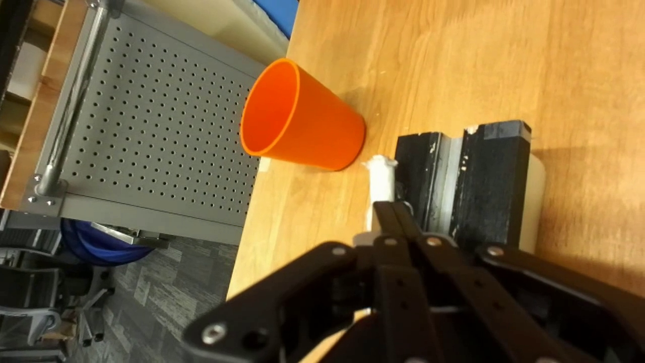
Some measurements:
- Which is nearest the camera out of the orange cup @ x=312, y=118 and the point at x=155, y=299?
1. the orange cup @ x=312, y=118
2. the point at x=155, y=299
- 1. the orange cup @ x=312, y=118
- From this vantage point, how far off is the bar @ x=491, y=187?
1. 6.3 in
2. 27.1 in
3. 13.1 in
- 1. 6.3 in
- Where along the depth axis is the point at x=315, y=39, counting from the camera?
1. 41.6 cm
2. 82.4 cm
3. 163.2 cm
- 1. 41.6 cm
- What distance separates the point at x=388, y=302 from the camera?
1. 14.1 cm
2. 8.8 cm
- 2. 8.8 cm
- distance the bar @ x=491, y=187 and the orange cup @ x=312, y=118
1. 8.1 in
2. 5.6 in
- 2. 5.6 in
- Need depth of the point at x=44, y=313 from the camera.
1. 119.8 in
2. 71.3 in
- 1. 119.8 in
